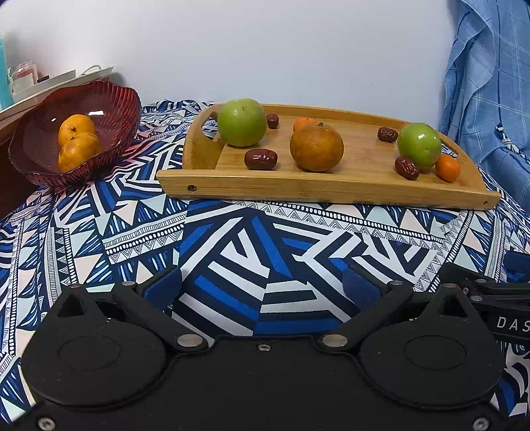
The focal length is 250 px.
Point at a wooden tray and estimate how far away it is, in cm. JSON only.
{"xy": [354, 177], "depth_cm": 19.9}
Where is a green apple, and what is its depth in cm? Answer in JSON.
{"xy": [241, 118], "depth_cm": 25.3}
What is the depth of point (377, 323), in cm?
6.5
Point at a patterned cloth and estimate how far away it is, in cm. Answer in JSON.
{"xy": [262, 267], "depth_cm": 16.2}
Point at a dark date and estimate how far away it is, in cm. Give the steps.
Position in the image: (258, 159)
Edge pixels: (244, 159), (277, 159)
Size in the image = 277 − 244 = 33 px
True size ≈ 3.1 cm
Distance = focal length × true size ÷ size in the image = 250 × 3.1 ÷ 33 = 23.5 cm
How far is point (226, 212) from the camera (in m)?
0.203
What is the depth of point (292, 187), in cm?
20.1
